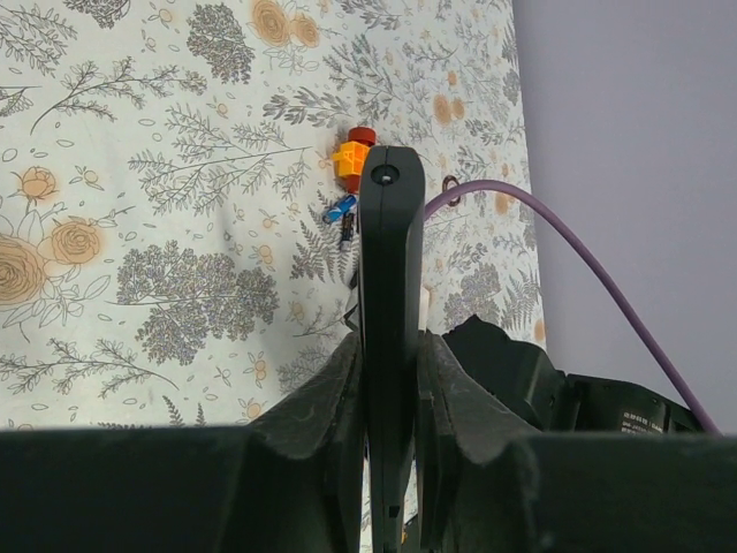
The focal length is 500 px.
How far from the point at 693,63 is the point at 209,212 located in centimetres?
68.1

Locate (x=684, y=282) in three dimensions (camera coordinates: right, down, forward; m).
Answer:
(0.475, 0.009, 0.706)

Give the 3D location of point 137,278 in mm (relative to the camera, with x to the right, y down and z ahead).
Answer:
(-158, 1, 352)

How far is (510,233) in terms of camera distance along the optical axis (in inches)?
29.99

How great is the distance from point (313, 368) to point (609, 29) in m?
0.671

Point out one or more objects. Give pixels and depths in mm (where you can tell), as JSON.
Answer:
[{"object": "orange toy block", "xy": [352, 160]}, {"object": "remote", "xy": [389, 230], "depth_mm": 92}]

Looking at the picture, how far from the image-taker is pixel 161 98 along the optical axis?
36.8cm

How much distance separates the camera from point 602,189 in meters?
0.766

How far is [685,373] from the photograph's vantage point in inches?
28.51

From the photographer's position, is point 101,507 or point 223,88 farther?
point 223,88

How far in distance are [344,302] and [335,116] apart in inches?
7.23

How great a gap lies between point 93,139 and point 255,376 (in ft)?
0.683

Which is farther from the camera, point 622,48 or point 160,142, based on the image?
point 622,48

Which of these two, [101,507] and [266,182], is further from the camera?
[266,182]

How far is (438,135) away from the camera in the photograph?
0.624 m

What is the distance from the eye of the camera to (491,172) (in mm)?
722

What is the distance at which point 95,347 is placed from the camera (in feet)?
1.084

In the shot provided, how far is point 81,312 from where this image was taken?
32.5 cm
